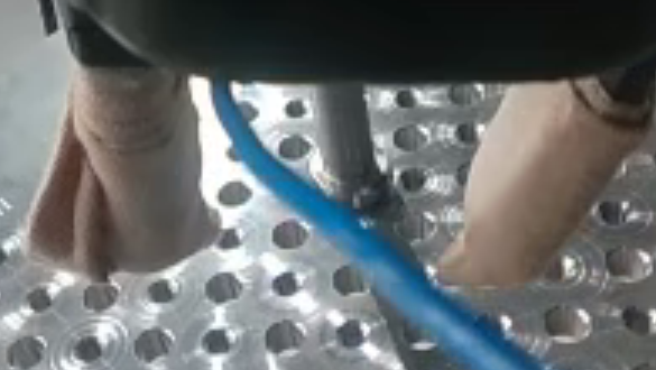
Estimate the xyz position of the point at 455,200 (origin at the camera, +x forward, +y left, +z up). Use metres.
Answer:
(0.233, -0.029, -0.003)

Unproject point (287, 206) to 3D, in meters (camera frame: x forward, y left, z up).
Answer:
(0.238, 0.009, -0.005)

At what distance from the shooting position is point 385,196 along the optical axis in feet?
0.77

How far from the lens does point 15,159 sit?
0.26 m

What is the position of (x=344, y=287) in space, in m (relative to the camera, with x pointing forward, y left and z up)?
(0.223, -0.004, -0.022)

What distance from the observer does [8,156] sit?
262mm

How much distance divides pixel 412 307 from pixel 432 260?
0.01 metres

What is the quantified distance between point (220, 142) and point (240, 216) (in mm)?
26

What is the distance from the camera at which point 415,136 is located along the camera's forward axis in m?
0.25

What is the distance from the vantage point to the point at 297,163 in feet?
0.81

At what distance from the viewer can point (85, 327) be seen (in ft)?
0.73

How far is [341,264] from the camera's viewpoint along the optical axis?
224 mm

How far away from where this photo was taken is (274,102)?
262 millimetres

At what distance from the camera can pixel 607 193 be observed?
0.23 m
